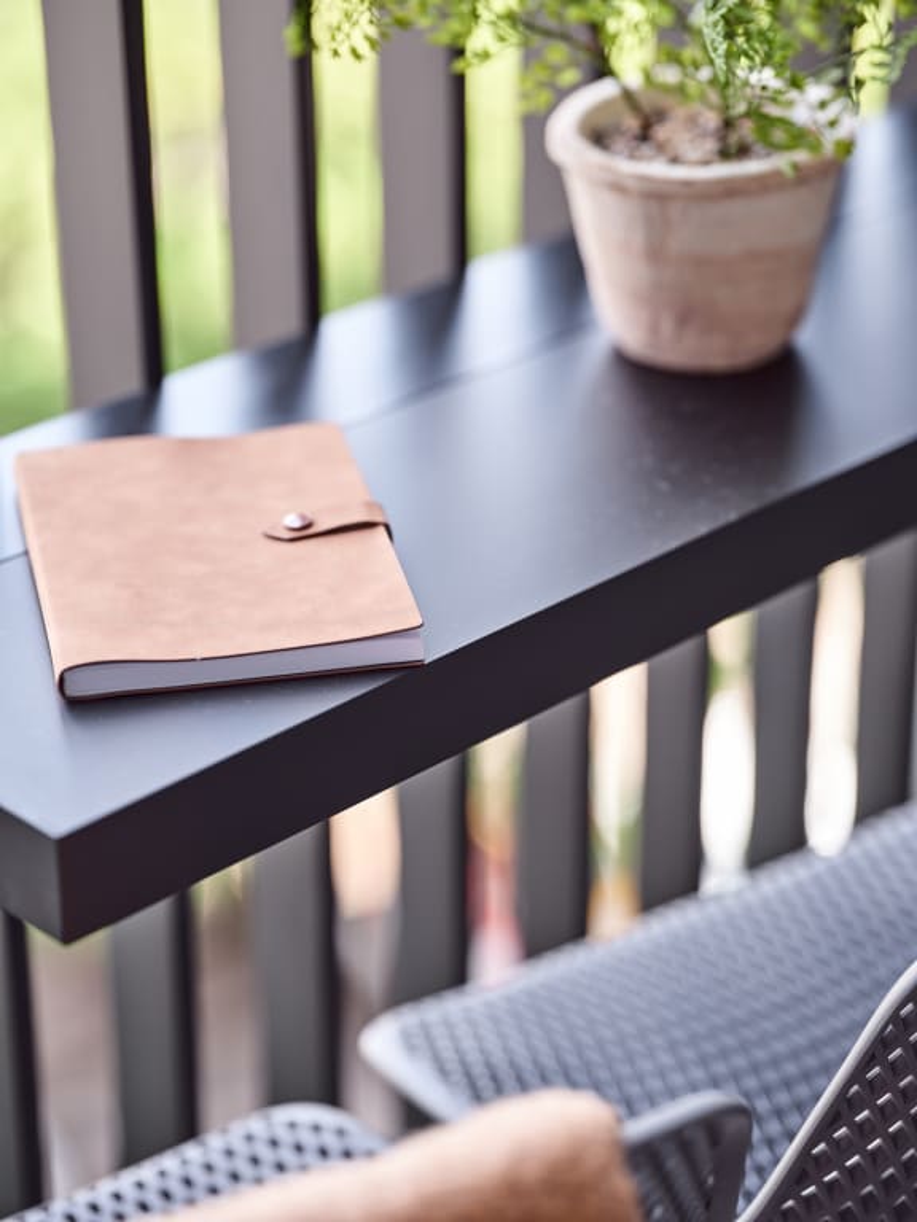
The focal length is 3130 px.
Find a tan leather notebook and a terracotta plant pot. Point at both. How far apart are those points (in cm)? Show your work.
Tan leather notebook: pixel (210, 560), depth ≈ 132.6 cm
Terracotta plant pot: pixel (690, 242), depth ≈ 145.9 cm
Gap in the image plane ≈ 26.1 cm
Depth gap = 145.9 − 132.6 = 13.3 cm
Straight-line distance = √(gap in the image plane² + depth gap²) = √(26.1² + 13.3²) = 29.3 cm
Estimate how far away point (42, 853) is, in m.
1.207
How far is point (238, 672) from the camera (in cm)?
127.6
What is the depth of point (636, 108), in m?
1.498
